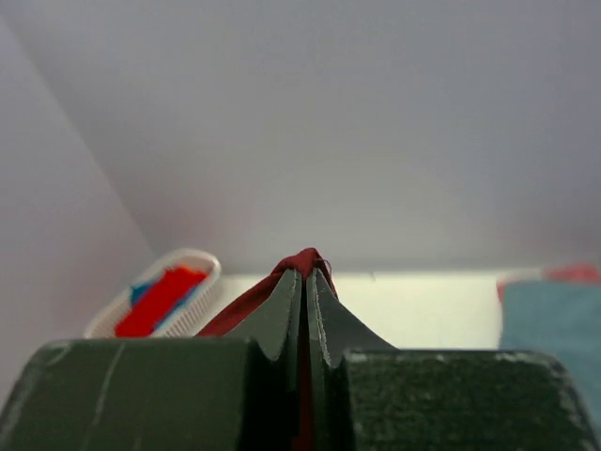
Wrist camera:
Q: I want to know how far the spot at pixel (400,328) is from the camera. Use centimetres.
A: The depth is 81.0 cm.
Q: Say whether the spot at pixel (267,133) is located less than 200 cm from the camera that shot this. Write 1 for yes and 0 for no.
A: 1
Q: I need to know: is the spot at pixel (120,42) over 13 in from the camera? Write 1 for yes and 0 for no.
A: 1
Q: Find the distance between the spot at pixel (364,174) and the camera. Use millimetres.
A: The depth is 786 mm.
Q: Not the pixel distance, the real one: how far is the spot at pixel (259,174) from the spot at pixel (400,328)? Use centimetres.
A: Looks like 47.2 cm.
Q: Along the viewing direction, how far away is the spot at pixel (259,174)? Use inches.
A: 34.0 in or so.
